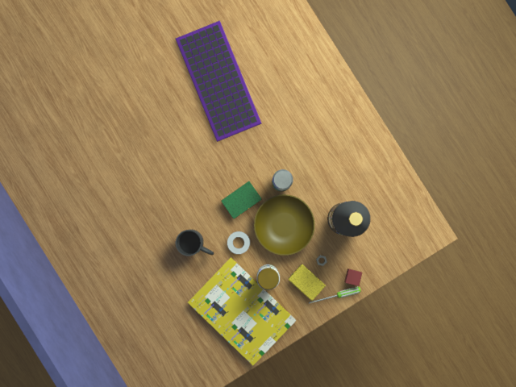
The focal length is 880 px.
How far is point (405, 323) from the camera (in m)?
3.304
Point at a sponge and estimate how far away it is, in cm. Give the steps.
Location: (241, 200)
Opposite edges: (227, 209), (255, 190)
Size in pixels = √((255 - 227)² + (209 - 190)²) = 34 px
Actual size ≈ 9.0 cm
Distance from the camera = focal length × actual size / size in pixels = 880 × 9.0 / 34 = 232.9 cm
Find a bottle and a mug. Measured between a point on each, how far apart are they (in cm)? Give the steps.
Bottle: at (349, 218), depth ≈ 207.4 cm
Mug: at (191, 243), depth ≈ 237.9 cm
Difference across the image ≈ 40.0 cm
Depth difference = 237.9 - 207.4 = 30.5 cm
Distance = √(difference across the image² + depth difference²) = √(40.0² + 30.5²) = 50.3 cm
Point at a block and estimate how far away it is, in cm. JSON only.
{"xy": [353, 277], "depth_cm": 234.1}
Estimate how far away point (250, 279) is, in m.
2.357
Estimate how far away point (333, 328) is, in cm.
330.5
